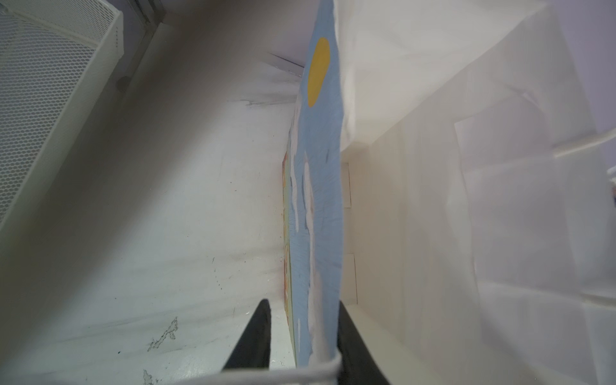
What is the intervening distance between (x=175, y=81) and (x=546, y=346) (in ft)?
1.525

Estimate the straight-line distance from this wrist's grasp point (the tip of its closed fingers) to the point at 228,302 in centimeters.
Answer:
25.5

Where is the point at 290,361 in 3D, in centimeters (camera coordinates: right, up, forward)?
(-1.7, -22.7, 30.5)

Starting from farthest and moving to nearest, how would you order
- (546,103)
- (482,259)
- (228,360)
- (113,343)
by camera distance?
(113,343) > (482,259) > (546,103) > (228,360)

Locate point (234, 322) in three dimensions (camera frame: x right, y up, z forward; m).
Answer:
(-0.095, -0.174, 0.303)

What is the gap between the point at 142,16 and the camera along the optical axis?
1.189 feet

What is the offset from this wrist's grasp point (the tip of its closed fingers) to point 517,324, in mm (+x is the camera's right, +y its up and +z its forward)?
(117, -17, 22)

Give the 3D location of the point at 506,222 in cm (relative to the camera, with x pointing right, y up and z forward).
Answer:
(11.7, -1.8, 12.4)

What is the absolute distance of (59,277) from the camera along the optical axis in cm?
28.1

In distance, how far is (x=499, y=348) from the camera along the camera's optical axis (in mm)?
124

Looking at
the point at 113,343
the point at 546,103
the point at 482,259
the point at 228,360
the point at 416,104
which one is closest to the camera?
the point at 228,360

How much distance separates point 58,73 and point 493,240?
1.214 feet

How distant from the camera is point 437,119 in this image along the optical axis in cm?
17.0

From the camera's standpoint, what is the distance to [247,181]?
0.336 meters

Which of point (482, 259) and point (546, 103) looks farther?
point (482, 259)

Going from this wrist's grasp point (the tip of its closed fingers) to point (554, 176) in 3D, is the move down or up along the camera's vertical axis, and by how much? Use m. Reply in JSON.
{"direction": "up", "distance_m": 0.057}

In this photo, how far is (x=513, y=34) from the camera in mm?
119

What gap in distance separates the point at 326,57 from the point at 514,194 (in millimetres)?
125

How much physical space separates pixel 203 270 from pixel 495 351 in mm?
312

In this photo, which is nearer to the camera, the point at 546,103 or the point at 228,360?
the point at 228,360

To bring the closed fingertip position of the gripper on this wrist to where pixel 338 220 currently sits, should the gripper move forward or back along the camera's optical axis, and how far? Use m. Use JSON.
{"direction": "back", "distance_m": 0.024}

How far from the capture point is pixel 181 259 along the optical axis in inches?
12.03

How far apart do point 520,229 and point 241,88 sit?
1.220 ft

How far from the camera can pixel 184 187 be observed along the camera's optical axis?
321 mm

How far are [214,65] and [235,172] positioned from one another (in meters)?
0.174

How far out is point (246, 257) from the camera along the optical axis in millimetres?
319

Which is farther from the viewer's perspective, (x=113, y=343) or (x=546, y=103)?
(x=113, y=343)
